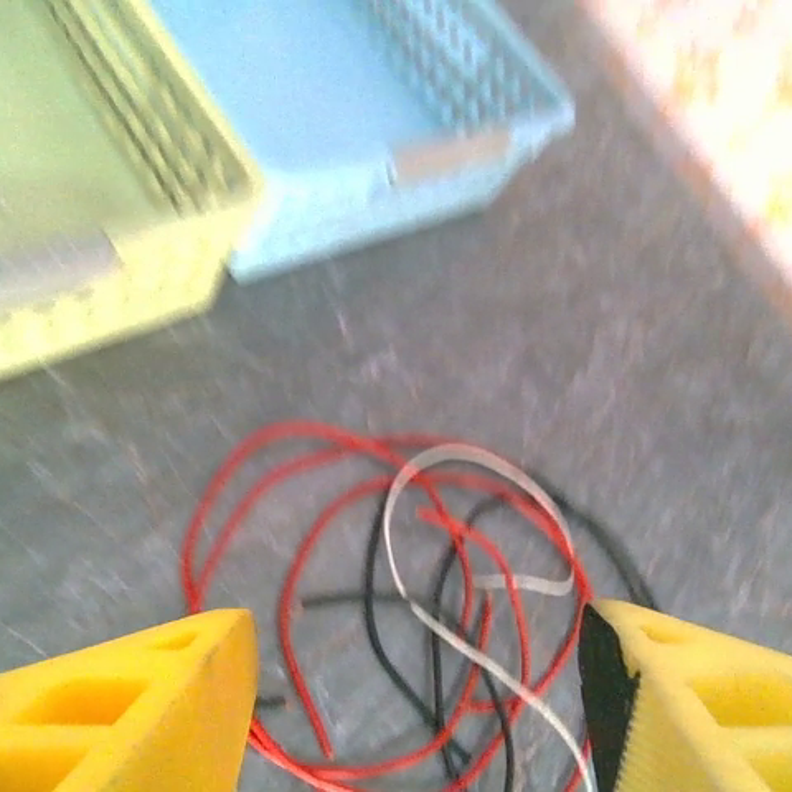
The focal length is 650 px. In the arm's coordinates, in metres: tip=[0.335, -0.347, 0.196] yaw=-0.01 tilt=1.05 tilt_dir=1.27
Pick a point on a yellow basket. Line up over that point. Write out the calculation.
Yellow basket: at (160, 268)
Going straight down, the gripper lands at: (207, 722)
Offset right in the image ≈ -0.050 m
Offset up in the image ≈ 0.151 m
Image right, in the arm's axes = (cos(yaw), sin(yaw)) = (cos(-0.01), sin(-0.01)) = (1.000, -0.010)
Image up, in the arm's axes = (-sin(yaw), cos(yaw)) = (0.010, 1.000)
Move = offset right × image right + offset up × image up = -0.050 × (1.000, -0.010) + 0.151 × (0.010, 1.000) = (-0.048, 0.151) m
Goal = tip + move = (0.335, -0.347) + (-0.048, 0.151) = (0.287, -0.196) m
Length of the move = √((-0.048)² + 0.151²) = 0.158 m
Lined up before the move (within 0.02 m)? 0.158 ≥ 0.02, so no
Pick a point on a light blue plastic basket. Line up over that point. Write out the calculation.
Light blue plastic basket: at (388, 116)
Going straight down, the gripper lands at: (207, 722)
Offset right in the image ≈ 0.060 m
Offset up in the image ≈ 0.357 m
Image right, in the arm's axes = (cos(yaw), sin(yaw)) = (cos(-0.01), sin(-0.01)) = (1.000, -0.010)
Image up, in the arm's axes = (-sin(yaw), cos(yaw)) = (0.010, 1.000)
Move = offset right × image right + offset up × image up = 0.060 × (1.000, -0.010) + 0.357 × (0.010, 1.000) = (0.064, 0.356) m
Goal = tip + move = (0.335, -0.347) + (0.064, 0.356) = (0.399, 0.009) m
Length of the move = √(0.064² + 0.356²) = 0.362 m
Lined up before the move (within 0.02 m)? 0.362 ≥ 0.02, so no
